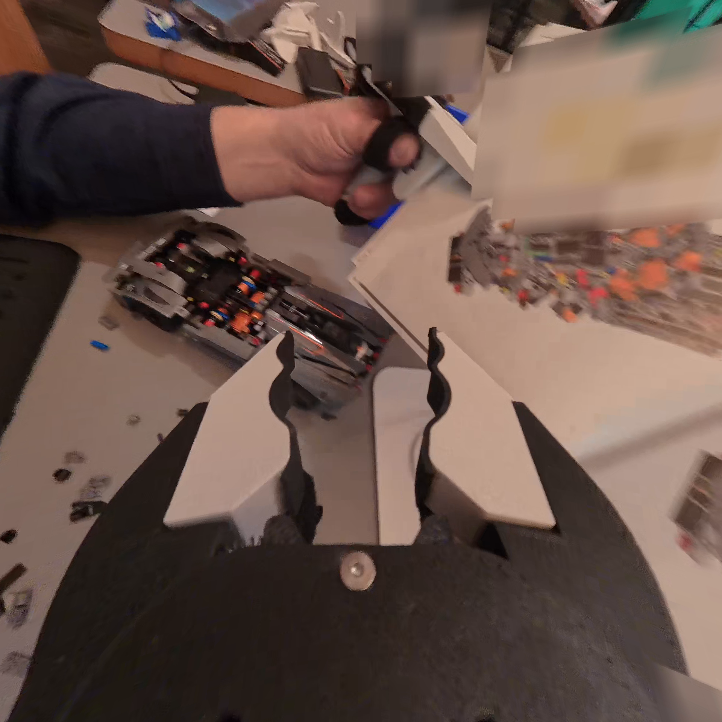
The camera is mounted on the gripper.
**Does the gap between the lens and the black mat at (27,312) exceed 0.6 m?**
Nope

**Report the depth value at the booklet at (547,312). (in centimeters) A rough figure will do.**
17 cm

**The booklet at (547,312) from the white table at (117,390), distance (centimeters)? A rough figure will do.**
36 cm

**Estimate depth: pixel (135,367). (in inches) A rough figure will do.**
12 in

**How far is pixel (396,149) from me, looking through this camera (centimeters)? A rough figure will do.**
21 cm

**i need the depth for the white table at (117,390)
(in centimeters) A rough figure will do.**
29 cm

